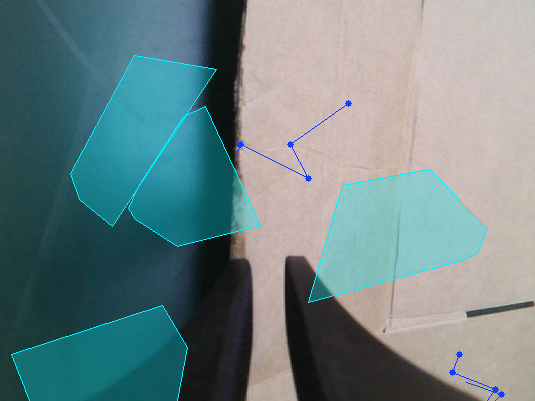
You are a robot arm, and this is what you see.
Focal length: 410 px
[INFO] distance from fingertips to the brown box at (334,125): 9.1 cm
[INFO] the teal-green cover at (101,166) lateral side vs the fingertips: left
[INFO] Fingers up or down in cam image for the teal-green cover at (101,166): up
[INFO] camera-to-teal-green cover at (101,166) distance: 15.7 cm
